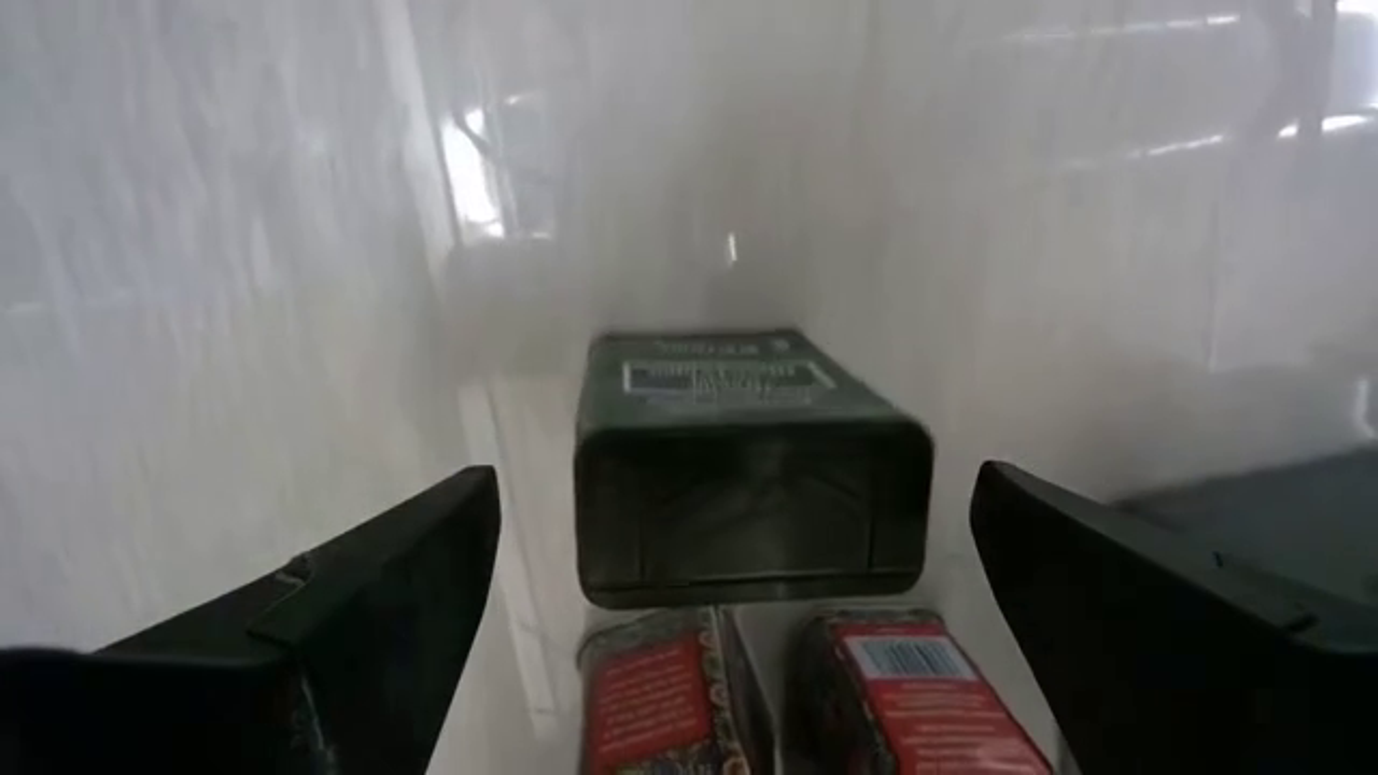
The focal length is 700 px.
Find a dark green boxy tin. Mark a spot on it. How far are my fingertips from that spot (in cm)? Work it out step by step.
Where the fingertips would meet: at (751, 505), depth ≈ 10.9 cm
Dark green boxy tin: at (754, 466), depth ≈ 11.2 cm
Forward = object depth − fingertip depth = 11.2 − 10.9 = 0.3 cm
Right of the fingertips ≈ 0.1 cm
Down from the fingertips ≈ -0.6 cm
Distance = √(forward² + right² + down²) = √(0.3² + 0.1² + (-0.6)²) = 0.7 cm
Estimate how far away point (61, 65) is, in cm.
16.5
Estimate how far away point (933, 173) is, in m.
0.188
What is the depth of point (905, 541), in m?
0.117
